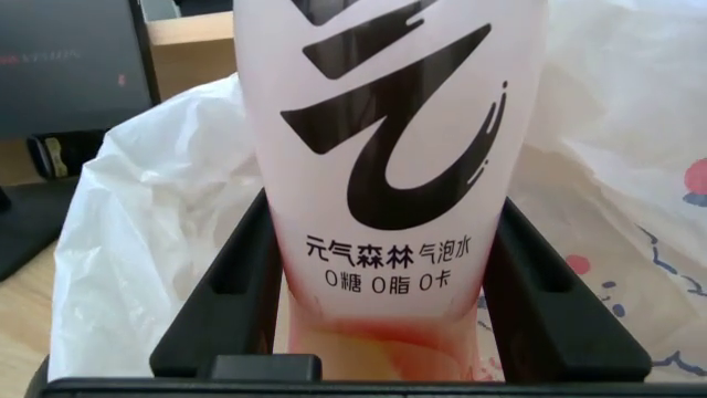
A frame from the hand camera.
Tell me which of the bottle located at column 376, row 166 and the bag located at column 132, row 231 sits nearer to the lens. the bottle
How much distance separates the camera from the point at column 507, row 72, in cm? 6.3 cm
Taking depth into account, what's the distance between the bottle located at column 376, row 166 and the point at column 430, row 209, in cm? 1.5 cm
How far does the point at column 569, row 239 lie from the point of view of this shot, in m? 0.245 m
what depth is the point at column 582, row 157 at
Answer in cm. 18.1 cm
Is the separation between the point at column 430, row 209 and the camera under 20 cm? yes
